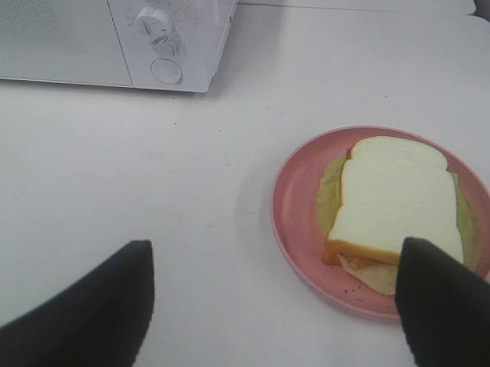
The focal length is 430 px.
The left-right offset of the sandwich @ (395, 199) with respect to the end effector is 11 cm to the right.
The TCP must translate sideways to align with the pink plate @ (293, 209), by 2 cm to the right.
